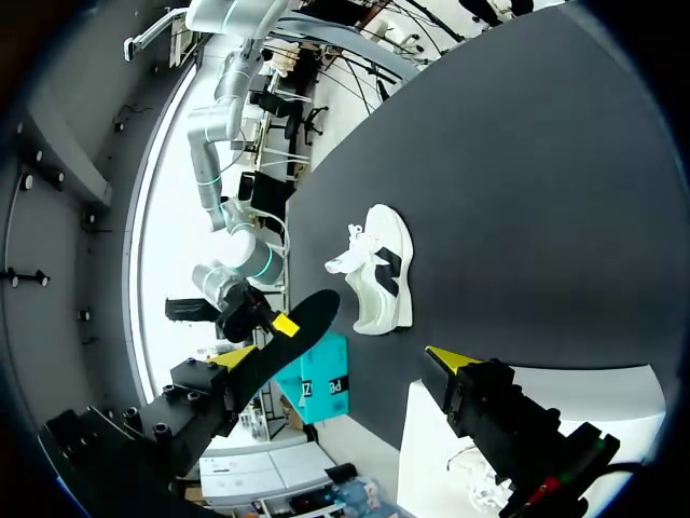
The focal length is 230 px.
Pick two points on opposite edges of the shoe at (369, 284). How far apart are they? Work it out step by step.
True span ≈ 27.9 cm
Edge pixels: (369, 210), (369, 334)
Apparent span = 334 - 210 = 124 px
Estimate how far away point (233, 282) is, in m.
0.45
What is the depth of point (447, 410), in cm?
7.1
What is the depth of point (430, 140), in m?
0.42
